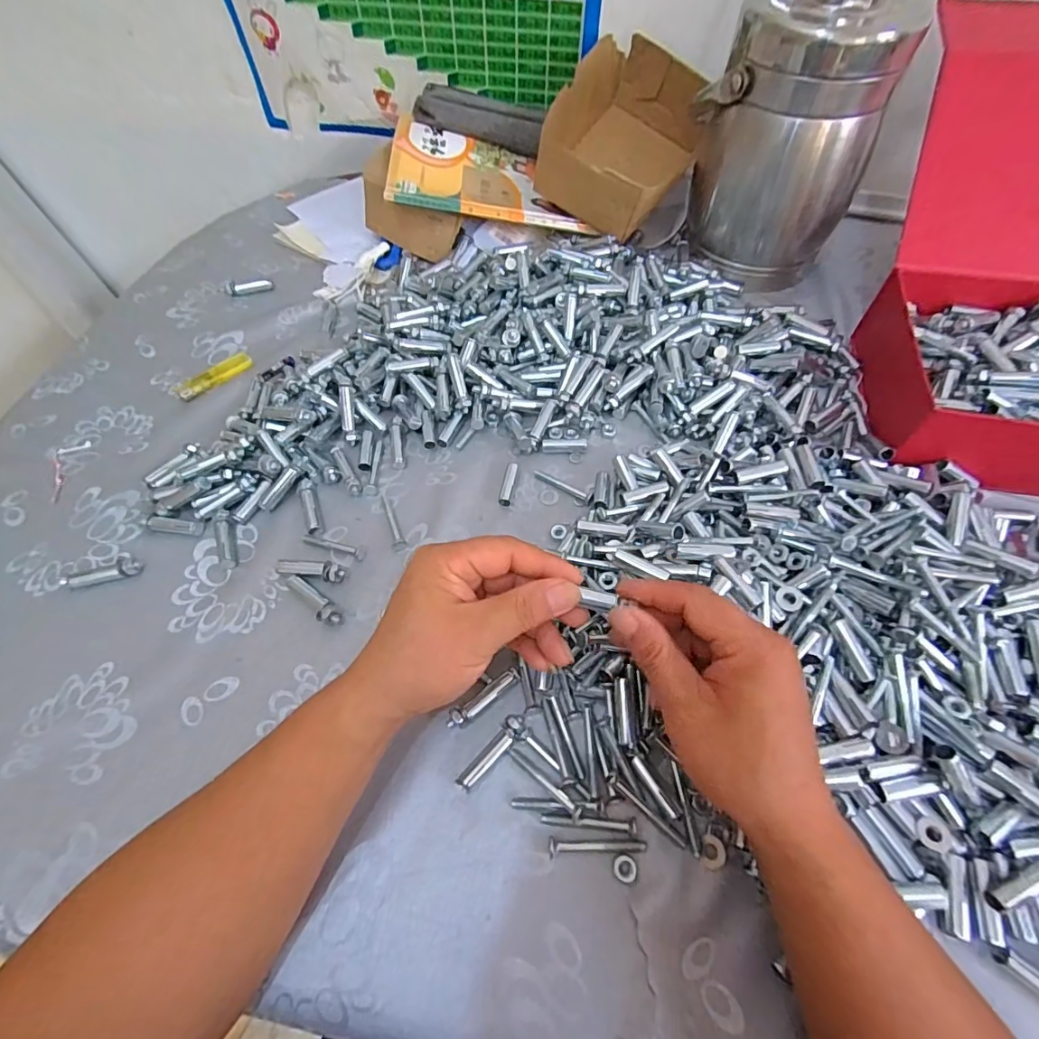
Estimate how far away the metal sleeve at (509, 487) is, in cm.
43.2
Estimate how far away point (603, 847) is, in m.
0.291
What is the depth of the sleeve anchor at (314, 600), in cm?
37.8
